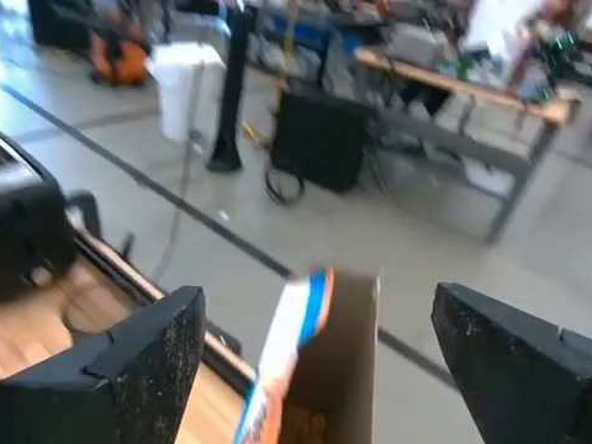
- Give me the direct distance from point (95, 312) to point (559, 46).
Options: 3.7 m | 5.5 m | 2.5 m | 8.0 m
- 2.5 m
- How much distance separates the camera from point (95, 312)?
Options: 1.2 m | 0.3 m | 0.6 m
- 0.6 m
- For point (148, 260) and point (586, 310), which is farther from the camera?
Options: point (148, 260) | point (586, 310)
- point (586, 310)
